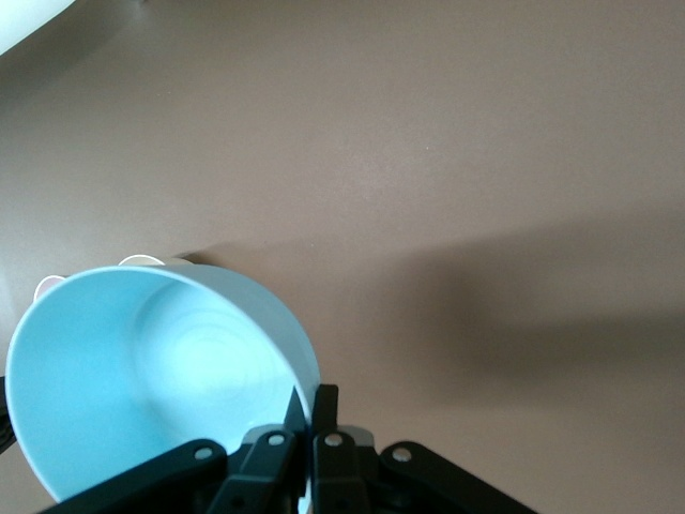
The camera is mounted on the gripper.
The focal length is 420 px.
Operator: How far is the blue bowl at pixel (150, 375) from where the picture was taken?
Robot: Approximately 0.183 metres.
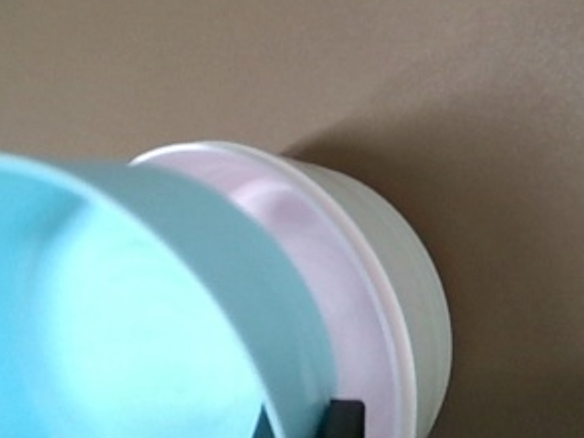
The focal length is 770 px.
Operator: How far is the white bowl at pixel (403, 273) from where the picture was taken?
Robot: Approximately 0.197 metres.
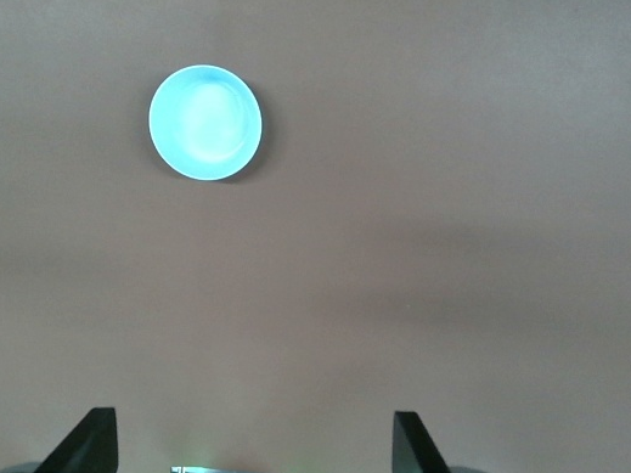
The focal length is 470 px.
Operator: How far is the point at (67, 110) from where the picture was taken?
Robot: Approximately 0.524 metres.
